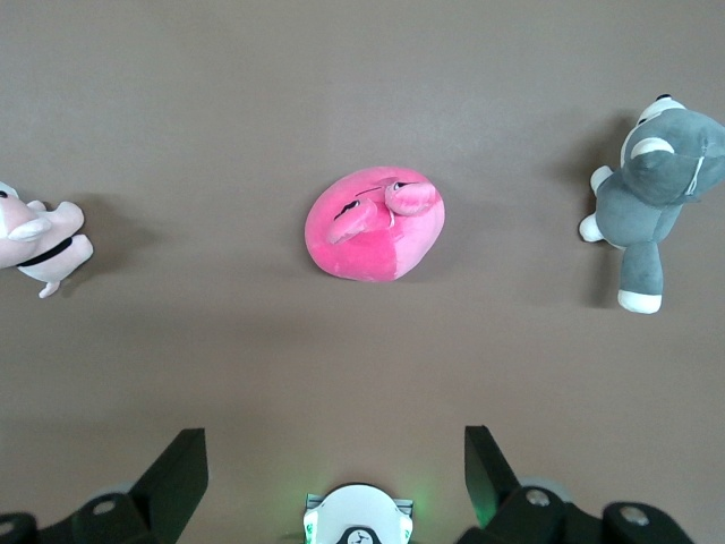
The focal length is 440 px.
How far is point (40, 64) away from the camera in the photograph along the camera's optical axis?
2.029 ft

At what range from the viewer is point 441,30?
613 mm

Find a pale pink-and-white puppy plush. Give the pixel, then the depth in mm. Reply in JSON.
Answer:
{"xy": [34, 238], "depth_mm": 547}

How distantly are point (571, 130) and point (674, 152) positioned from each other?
0.164m

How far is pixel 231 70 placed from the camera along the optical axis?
2.040 ft

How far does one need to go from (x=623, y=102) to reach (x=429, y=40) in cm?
29.6

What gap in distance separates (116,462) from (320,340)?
41.8cm

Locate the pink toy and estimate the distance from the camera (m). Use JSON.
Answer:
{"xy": [374, 226], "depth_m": 0.506}

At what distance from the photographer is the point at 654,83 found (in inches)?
24.66

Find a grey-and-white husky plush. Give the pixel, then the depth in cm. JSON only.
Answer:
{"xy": [651, 193], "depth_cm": 54.3}

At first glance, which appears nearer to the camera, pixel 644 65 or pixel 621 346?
pixel 644 65

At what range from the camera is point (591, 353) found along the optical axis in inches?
27.85

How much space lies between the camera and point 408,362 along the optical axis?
0.709 metres

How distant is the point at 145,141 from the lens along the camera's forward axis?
64.0cm

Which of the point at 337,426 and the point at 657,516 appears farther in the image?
the point at 337,426

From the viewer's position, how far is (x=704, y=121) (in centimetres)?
50.4

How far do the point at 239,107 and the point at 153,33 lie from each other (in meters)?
0.153

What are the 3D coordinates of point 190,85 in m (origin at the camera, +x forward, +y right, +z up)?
(0.625, -0.250, 0.270)

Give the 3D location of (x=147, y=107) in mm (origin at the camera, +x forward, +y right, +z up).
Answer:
(631, -315, 242)

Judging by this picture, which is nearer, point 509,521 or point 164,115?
point 509,521
